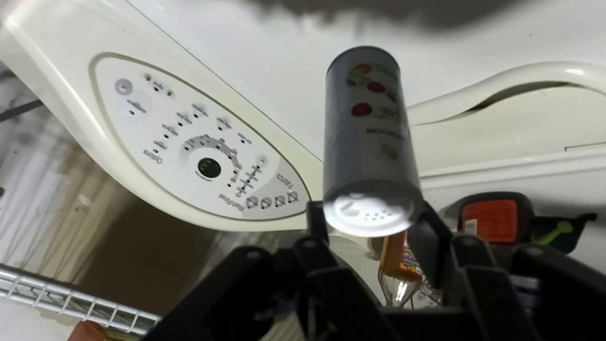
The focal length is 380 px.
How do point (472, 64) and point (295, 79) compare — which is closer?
point (472, 64)

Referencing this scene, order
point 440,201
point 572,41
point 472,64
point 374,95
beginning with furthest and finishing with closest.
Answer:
1. point 440,201
2. point 472,64
3. point 572,41
4. point 374,95

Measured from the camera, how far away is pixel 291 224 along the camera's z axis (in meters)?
0.592

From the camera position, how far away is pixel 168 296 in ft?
2.529

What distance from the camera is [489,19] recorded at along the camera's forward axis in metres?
0.310

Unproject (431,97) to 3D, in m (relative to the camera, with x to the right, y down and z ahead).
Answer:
(0.137, -0.078, 0.406)

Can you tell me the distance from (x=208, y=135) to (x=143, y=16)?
0.494ft

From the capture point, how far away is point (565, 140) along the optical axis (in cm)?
40.3

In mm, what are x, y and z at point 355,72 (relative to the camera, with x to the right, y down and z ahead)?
(27, -50, 194)

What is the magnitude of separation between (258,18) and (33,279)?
57.7 centimetres

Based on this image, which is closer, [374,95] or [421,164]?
[374,95]

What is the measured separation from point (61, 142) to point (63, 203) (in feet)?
0.356

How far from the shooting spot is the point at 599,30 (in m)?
0.294

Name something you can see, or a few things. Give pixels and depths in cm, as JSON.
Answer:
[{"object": "white bottle", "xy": [365, 129], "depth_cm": 16.6}]

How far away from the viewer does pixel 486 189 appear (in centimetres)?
54.2

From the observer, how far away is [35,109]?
2.141ft

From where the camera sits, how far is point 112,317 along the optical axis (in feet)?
2.108

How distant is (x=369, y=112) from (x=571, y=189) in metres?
0.459
